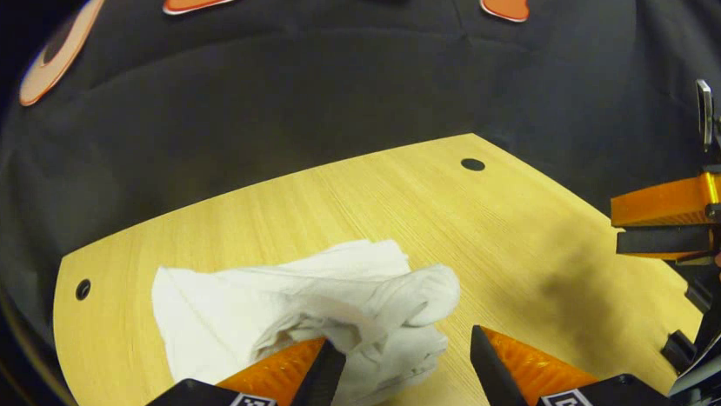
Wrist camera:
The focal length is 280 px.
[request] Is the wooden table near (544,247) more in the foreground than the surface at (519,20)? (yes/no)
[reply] Yes
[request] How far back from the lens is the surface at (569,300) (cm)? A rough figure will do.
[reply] Estimated at 25 cm.
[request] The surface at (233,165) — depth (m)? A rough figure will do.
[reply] Looks like 0.44 m.
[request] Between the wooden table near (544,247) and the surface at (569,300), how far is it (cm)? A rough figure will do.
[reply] About 10 cm, straight-line.
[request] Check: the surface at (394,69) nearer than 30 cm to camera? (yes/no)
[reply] No
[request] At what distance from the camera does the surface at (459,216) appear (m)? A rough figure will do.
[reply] About 0.40 m.
